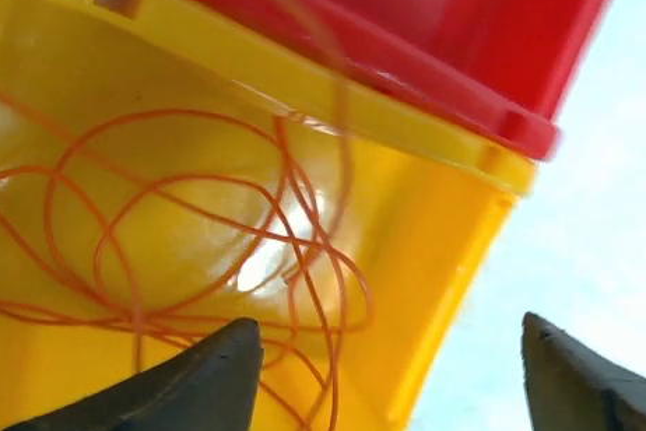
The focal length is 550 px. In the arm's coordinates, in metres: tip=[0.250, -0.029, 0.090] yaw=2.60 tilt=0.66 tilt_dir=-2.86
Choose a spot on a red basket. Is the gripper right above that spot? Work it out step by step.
Red basket: pixel (463, 20)
Where the gripper would land: (300, 242)
Offset right in the image ≈ 0.068 m
Offset up in the image ≈ 0.078 m
Image right, in the arm's axes = (cos(yaw), sin(yaw)) = (cos(2.60), sin(2.60)) = (-0.857, 0.516)
Image up, in the arm's axes = (-sin(yaw), cos(yaw)) = (-0.516, -0.857)
Move = offset right × image right + offset up × image up = 0.068 × (-0.857, 0.516) + 0.078 × (-0.516, -0.857) = (-0.099, -0.032) m
Goal = tip + move = (0.250, -0.029) + (-0.099, -0.032) = (0.151, -0.061) m
Distance to move = √((-0.099)² + (-0.032)²) = 0.104 m
Lined up (within 0.02 m)? 0.104 ≥ 0.02, so no
